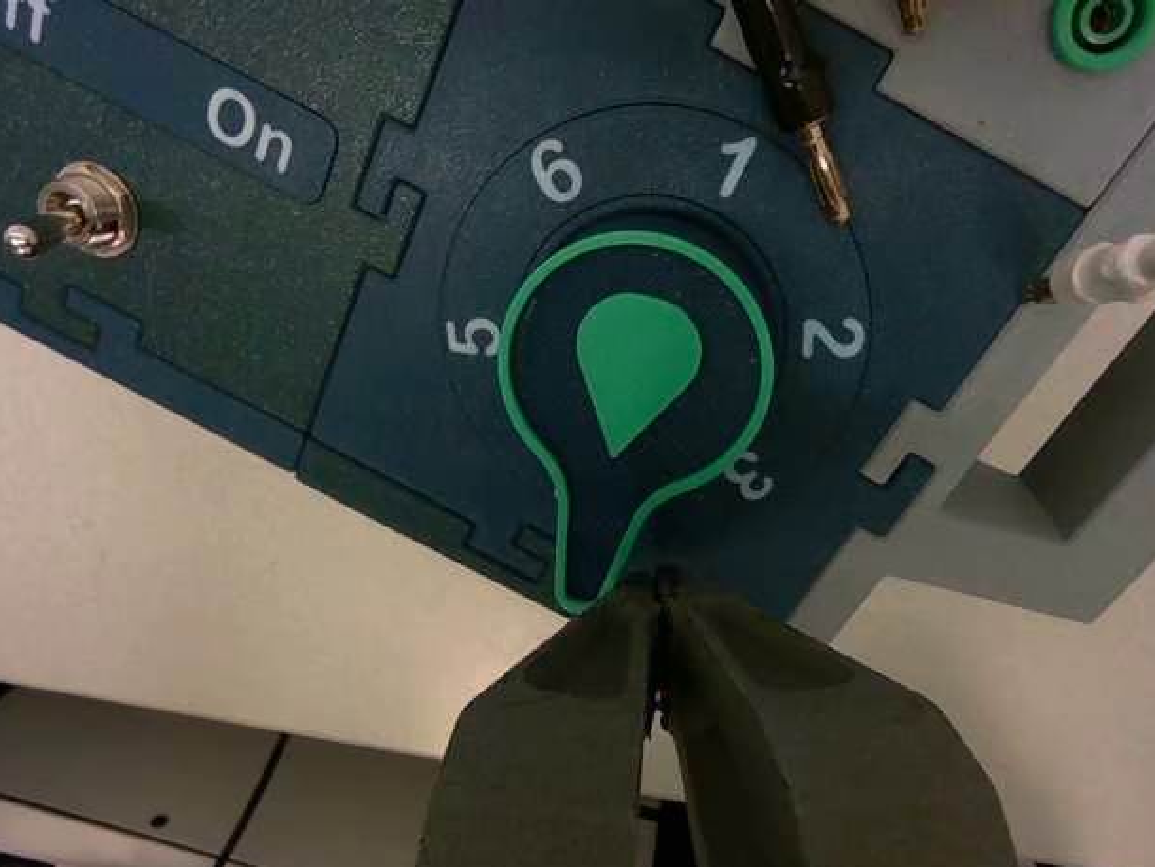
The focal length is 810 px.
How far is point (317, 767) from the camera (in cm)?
53.3
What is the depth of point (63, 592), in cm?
30.7
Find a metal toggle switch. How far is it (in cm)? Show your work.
Location: (73, 213)
Edges: (70, 164), (70, 245)
Size in pixels = 245 − 164 = 81 px
True size ≈ 1.5 cm
Distance = focal length × true size ÷ size in pixels = 810 × 1.5 ÷ 81 = 15.0 cm
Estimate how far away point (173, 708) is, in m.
0.32
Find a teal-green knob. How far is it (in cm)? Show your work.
Location: (638, 389)
Edges: (523, 440), (773, 371)
Size in pixels = √((773 − 523)² + (440 − 371)²) = 259 px
True size ≈ 4.0 cm
Distance = focal length × true size ÷ size in pixels = 810 × 4.0 ÷ 259 = 12.5 cm
